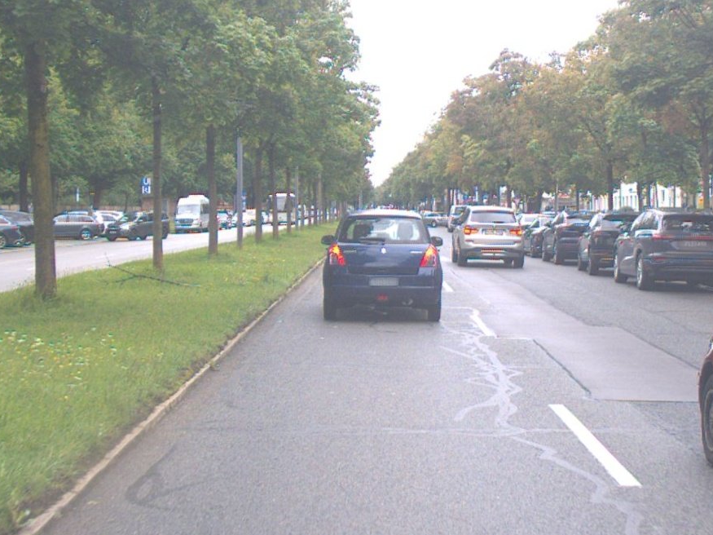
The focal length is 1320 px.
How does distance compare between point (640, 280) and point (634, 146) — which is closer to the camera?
point (640, 280)

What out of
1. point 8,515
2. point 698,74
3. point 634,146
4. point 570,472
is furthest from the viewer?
point 634,146

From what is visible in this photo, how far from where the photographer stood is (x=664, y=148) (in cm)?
3972

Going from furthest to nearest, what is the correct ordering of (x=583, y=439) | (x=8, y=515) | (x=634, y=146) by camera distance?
(x=634, y=146), (x=583, y=439), (x=8, y=515)

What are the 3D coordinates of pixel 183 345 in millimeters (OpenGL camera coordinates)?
(-1697, -728, -13060)

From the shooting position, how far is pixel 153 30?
66.7ft

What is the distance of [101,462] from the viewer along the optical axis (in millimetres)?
7736

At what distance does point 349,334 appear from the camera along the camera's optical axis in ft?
54.2

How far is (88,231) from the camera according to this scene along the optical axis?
77.8 meters

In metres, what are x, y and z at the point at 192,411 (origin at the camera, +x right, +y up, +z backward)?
(-1.23, -1.03, -10.04)

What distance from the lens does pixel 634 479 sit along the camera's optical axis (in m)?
7.60

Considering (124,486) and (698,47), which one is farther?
(698,47)

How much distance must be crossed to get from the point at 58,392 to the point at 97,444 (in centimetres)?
147

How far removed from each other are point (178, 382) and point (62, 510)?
4139 millimetres

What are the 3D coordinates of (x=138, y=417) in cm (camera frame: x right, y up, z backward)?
(-146, -95, -896)

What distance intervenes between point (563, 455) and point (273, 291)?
13.3 m

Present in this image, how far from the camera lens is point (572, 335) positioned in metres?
16.5

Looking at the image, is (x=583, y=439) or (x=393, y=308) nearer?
(x=583, y=439)

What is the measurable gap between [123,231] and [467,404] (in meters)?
67.3

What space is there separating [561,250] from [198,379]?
96.3ft

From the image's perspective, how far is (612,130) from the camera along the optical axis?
39170 millimetres

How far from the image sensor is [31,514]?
6056mm

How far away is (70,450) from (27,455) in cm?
24
